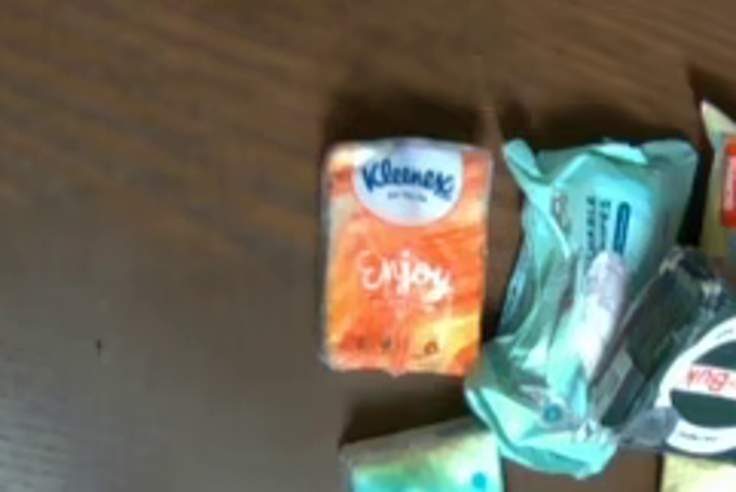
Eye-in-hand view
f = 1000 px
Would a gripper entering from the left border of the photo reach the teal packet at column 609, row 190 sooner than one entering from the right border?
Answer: No.
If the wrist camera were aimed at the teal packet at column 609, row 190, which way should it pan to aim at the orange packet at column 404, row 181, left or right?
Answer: Left.
